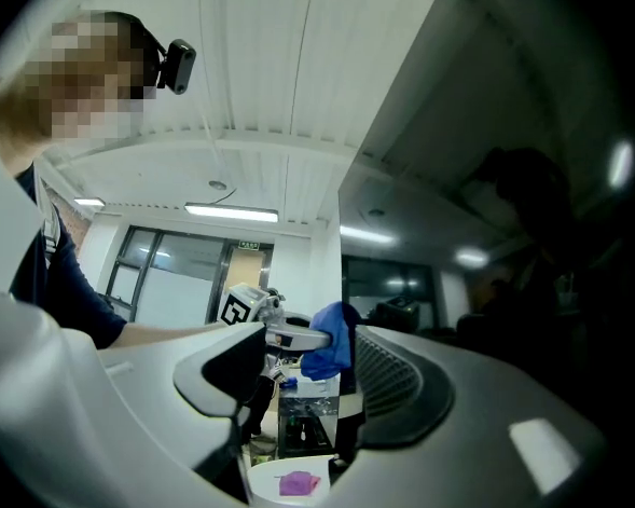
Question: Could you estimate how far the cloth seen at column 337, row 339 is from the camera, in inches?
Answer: ~9.2 in

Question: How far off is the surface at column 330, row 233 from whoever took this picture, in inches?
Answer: ~95.0 in

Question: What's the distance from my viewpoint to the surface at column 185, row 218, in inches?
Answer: ~96.6 in

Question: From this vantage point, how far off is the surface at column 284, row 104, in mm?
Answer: ~1049 mm

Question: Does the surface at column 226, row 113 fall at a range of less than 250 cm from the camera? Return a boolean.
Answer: true

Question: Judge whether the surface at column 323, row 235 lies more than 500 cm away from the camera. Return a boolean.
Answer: false

